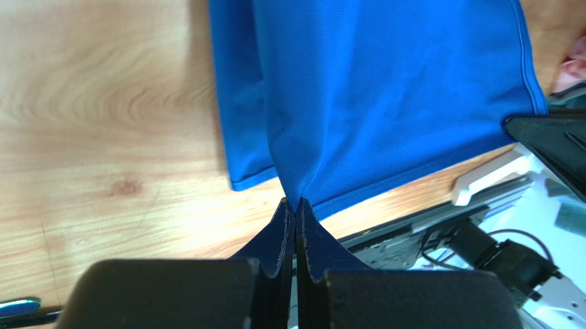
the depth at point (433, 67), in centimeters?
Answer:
21.7 cm
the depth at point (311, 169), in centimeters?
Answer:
13.9 cm
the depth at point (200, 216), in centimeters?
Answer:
20.9 cm
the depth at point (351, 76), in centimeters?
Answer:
18.8 cm
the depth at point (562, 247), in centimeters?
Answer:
61.6 cm
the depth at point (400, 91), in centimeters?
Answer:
20.7 cm
